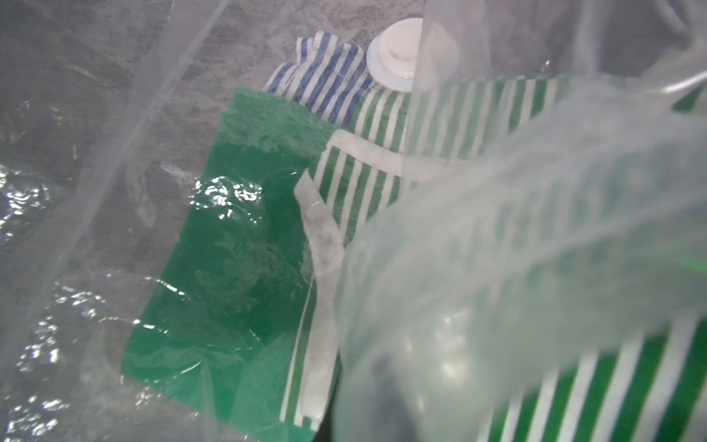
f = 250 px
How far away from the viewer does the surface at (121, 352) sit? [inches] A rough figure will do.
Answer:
Approximately 6 inches.
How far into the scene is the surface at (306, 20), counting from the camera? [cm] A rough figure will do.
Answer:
Approximately 18 centimeters.
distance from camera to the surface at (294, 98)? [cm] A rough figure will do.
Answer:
Approximately 17 centimeters.
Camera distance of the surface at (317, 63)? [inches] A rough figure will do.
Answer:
Approximately 7 inches.
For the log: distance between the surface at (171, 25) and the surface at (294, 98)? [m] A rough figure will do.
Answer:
Approximately 0.11 meters.
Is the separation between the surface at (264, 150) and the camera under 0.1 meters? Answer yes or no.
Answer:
No.
